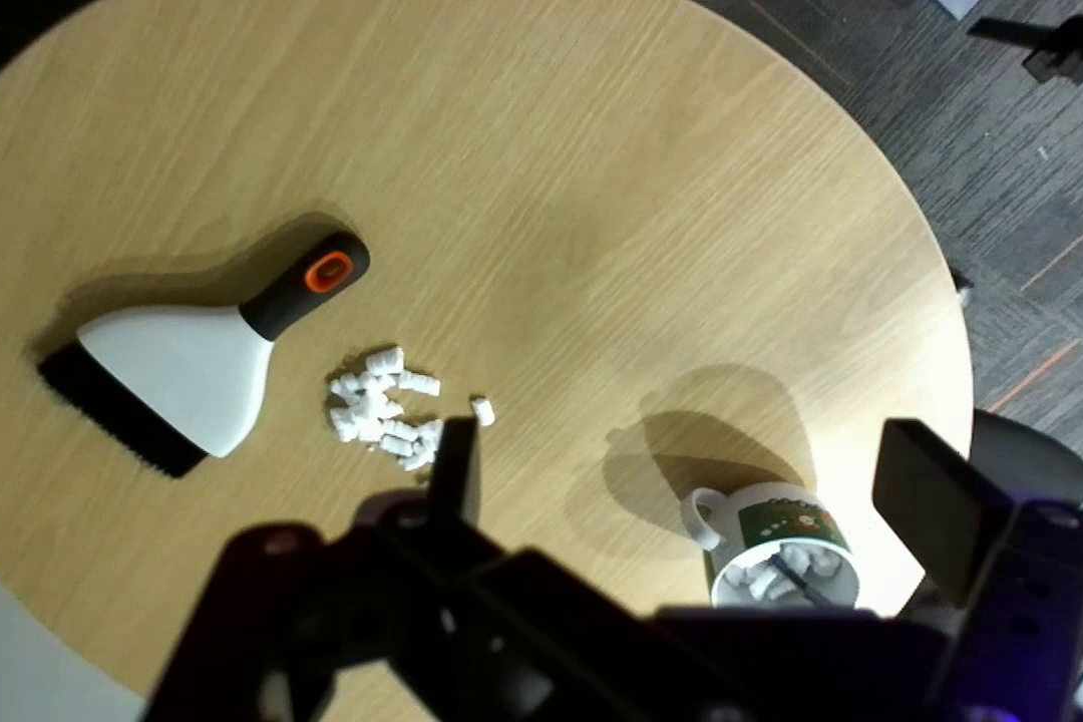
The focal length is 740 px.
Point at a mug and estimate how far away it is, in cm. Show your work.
Position in the image: (760, 517)
Endpoints: (698, 544), (846, 544)
Apparent span = 846 - 698 = 148 px
True span ≈ 11.1 cm
Depth = focal length * true span / apparent span = 740 * 11.1 / 148 = 55.5 cm
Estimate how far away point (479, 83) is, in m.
0.475
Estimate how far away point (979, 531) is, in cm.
12.5
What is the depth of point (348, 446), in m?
0.625
